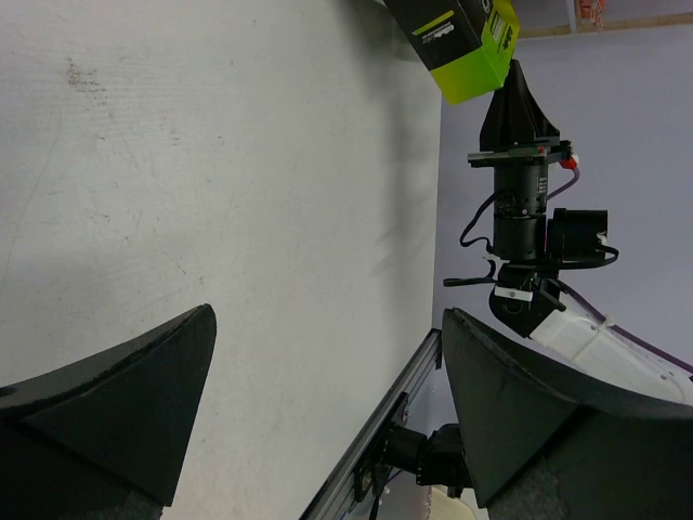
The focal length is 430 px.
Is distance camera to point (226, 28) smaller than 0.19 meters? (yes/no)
No.

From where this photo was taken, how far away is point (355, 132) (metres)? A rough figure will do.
Close to 0.46 meters.

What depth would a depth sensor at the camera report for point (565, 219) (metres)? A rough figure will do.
That's 0.45 meters.

